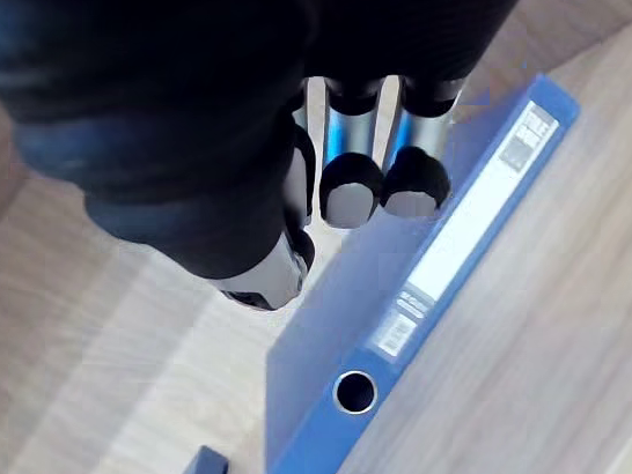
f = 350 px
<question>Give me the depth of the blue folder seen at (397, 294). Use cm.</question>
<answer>24.7 cm</answer>
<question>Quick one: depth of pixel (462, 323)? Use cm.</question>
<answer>21.6 cm</answer>
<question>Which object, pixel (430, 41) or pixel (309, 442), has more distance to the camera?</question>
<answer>pixel (309, 442)</answer>
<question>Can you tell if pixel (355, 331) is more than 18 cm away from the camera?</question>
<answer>yes</answer>
